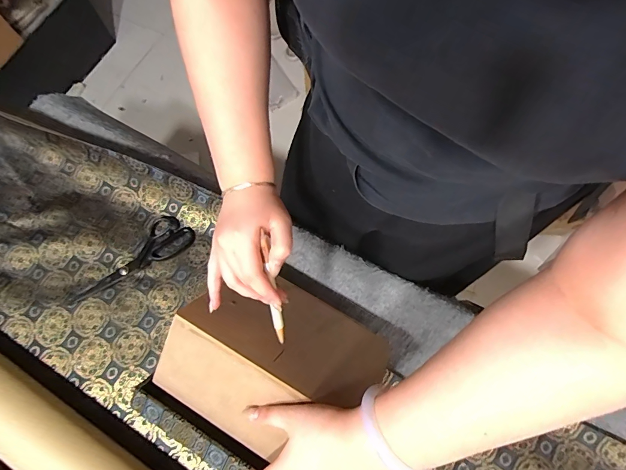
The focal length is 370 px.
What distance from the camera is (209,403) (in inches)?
17.17

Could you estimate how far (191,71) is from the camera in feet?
1.265

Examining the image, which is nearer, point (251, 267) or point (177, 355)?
point (251, 267)

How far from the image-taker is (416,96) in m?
0.223

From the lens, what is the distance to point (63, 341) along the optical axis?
64.0 cm

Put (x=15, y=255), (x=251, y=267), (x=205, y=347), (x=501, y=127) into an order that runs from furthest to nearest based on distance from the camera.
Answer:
(x=15, y=255), (x=205, y=347), (x=251, y=267), (x=501, y=127)

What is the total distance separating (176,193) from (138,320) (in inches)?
9.48

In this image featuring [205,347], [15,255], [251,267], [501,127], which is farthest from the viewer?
[15,255]

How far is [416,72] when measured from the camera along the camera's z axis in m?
0.210

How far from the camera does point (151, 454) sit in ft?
1.914

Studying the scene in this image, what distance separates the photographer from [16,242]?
0.699m

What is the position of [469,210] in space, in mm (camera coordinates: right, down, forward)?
(156, -25, 366)

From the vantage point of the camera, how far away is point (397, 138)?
0.989ft

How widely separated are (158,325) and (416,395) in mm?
501

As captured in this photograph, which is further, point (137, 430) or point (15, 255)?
point (15, 255)

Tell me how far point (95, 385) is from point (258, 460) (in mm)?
362

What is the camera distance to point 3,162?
74.8 centimetres

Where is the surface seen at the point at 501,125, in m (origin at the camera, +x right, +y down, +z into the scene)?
(0.102, -0.059, 0.198)

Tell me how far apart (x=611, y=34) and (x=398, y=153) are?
181mm

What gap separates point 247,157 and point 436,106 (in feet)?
0.793

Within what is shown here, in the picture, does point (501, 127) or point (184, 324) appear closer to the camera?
point (501, 127)

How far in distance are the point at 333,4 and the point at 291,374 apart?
35.7 cm

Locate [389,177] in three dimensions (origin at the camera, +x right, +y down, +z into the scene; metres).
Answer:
(0.076, -0.057, 0.365)
